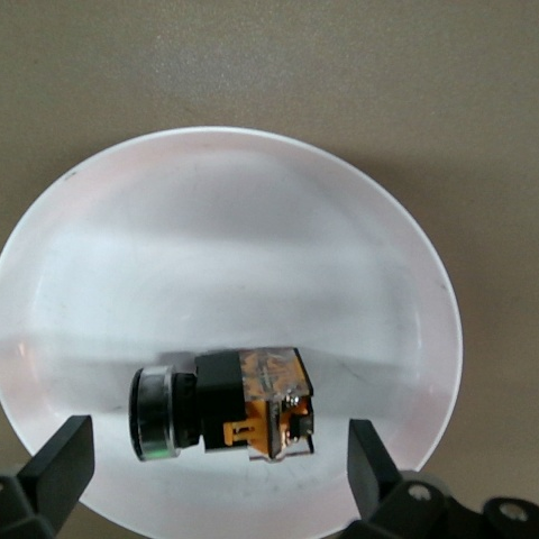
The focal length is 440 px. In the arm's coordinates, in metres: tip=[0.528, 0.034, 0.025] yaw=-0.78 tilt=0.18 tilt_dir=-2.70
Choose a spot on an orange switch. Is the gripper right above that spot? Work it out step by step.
Orange switch: pixel (224, 418)
Spot straight below the gripper: (224, 429)
Offset right in the picture ≈ 0.000 m
Offset up in the picture ≈ 0.010 m
Picture right, in the arm's axes = (cos(yaw), sin(yaw)) = (cos(-0.78), sin(-0.78)) = (0.711, -0.703)
Picture up, in the arm's axes = (-sin(yaw), cos(yaw)) = (0.703, 0.711)
Move = offset right · picture right + offset up · picture up = 0.000 · (0.711, -0.703) + 0.010 · (0.703, 0.711) = (0.007, 0.007) m
Goal = tip + move = (0.528, 0.034) + (0.007, 0.007) = (0.535, 0.041) m
Distance to move = √(0.007² + 0.007²) = 0.010 m
Lined up (within 0.02 m)? 0.010 < 0.02, so yes
